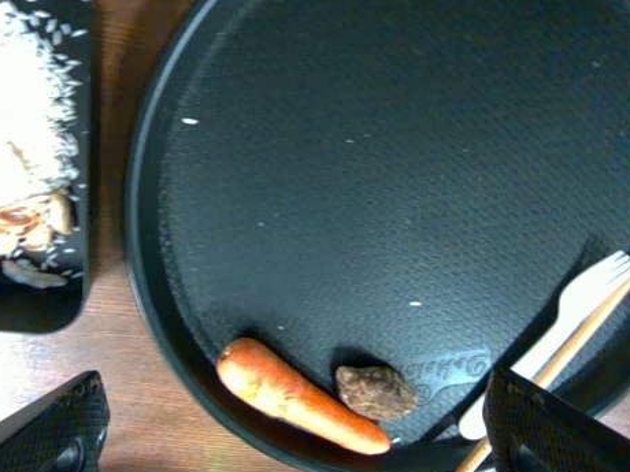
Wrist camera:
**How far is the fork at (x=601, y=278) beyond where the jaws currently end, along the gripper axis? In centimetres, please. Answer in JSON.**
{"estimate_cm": 17.7}

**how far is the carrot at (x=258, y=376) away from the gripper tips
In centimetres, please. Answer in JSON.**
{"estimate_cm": 16.9}

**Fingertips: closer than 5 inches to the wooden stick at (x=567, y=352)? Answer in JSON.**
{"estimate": false}

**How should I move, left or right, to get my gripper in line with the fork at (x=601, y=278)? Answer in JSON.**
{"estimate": "right"}

